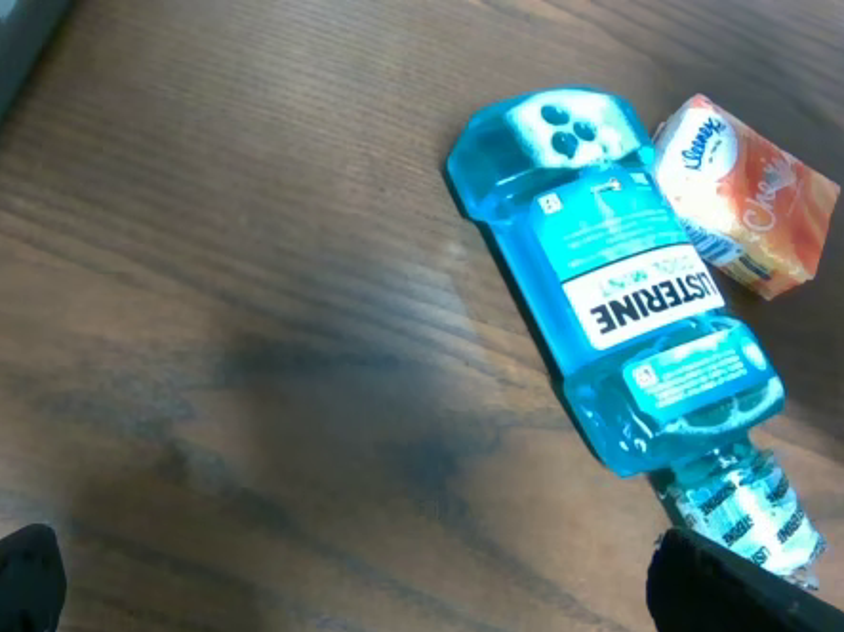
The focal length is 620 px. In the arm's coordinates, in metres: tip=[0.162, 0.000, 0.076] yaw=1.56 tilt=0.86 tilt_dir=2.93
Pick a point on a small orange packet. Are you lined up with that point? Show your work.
Small orange packet: pixel (743, 191)
Going straight down, the gripper lands at: (275, 576)
Offset right in the picture ≈ 0.169 m
Offset up in the picture ≈ 0.141 m
Picture right, in the arm's axes = (cos(yaw), sin(yaw)) = (cos(1.56), sin(1.56)) = (0.011, 1.000)
Picture up, in the arm's axes = (-sin(yaw), cos(yaw)) = (-1.000, 0.011)
Move = offset right × picture right + offset up × picture up = 0.169 × (0.011, 1.000) + 0.141 × (-1.000, 0.011) = (-0.139, 0.171) m
Target = tip + move = (0.162, 0.000) + (-0.139, 0.171) = (0.023, 0.171) m
Distance to move = √((-0.139)² + 0.171²) = 0.220 m
Lined up (within 0.02 m)? 0.220 ≥ 0.02, so no
